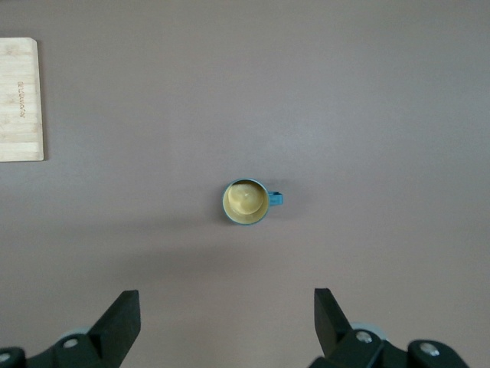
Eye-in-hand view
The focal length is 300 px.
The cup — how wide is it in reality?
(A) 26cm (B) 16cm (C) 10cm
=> C
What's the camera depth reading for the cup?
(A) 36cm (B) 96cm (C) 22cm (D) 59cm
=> D
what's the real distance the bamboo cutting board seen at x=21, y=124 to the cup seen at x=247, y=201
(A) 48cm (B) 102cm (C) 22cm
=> A
